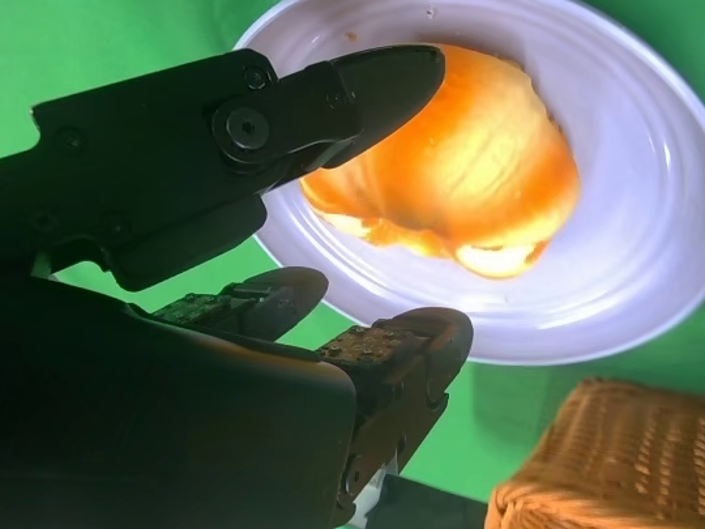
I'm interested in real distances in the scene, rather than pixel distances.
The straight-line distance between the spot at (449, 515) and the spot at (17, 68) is 83.0 cm.
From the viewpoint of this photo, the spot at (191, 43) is 21.5 cm away.
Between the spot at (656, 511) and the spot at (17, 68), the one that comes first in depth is the spot at (656, 511).
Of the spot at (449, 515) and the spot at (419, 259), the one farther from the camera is the spot at (449, 515).
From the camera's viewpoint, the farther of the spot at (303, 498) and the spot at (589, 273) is the spot at (589, 273).
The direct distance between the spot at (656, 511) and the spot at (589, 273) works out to 9.9 cm.
